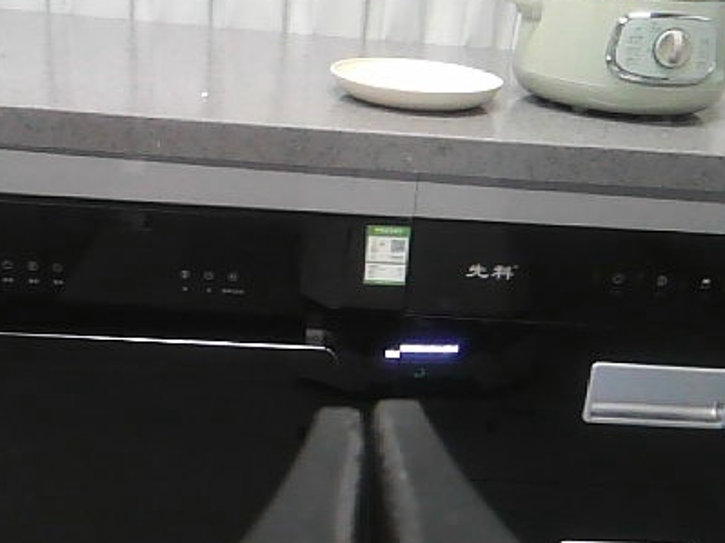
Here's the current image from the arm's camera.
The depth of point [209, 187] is 89.0 centimeters.
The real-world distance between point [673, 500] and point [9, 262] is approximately 78.1 centimeters.
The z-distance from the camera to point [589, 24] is 96.2 centimeters.
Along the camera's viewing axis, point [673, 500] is 106.5 centimeters out.
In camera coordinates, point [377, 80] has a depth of 106.3 centimeters.
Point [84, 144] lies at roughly 86.3 centimeters from the camera.
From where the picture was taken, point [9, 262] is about 91.0 centimeters away.
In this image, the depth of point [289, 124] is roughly 86.9 centimeters.
